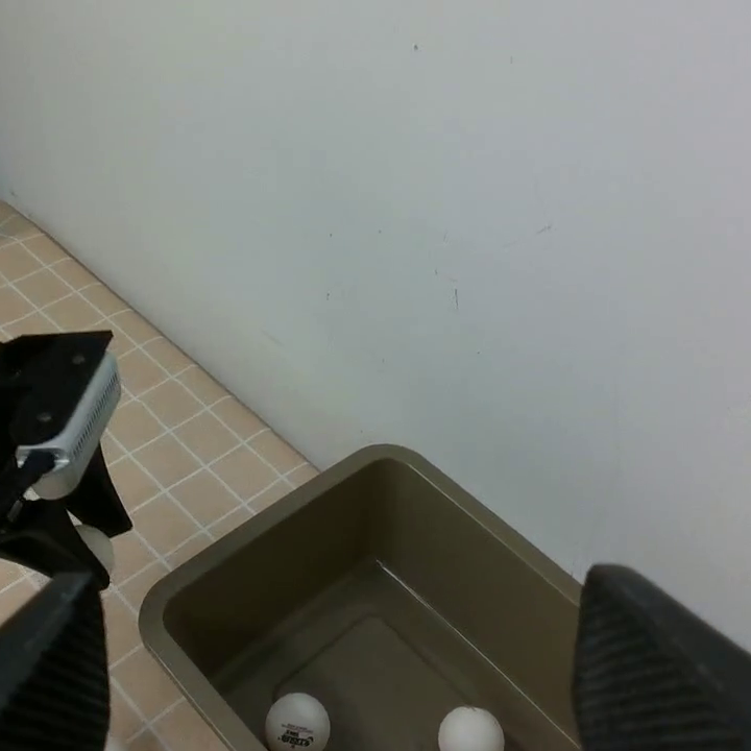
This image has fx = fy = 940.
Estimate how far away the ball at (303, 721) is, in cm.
57.3
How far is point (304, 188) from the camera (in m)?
0.62
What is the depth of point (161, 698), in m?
0.61
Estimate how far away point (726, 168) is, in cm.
40.4
